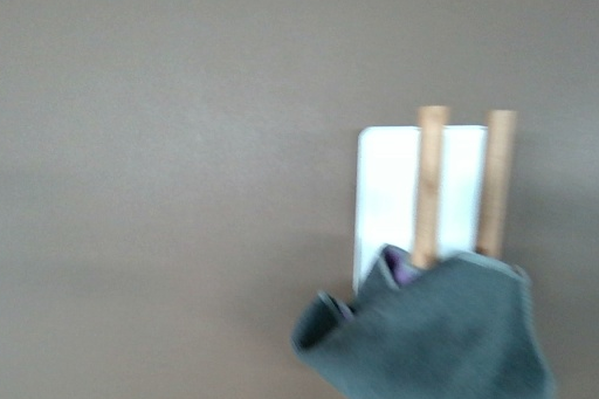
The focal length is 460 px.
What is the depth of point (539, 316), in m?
0.376
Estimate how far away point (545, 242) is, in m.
0.364
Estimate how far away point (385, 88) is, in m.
0.362
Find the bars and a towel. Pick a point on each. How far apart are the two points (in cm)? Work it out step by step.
Bars: pixel (431, 178), depth ≈ 24.7 cm
Towel: pixel (439, 355), depth ≈ 27.1 cm
Gap in the image plane ≈ 10.2 cm
Depth gap = 27.1 − 24.7 = 2.4 cm
Straight-line distance = √(gap in the image plane² + depth gap²) = √(10.2² + 2.4²) = 10.5 cm
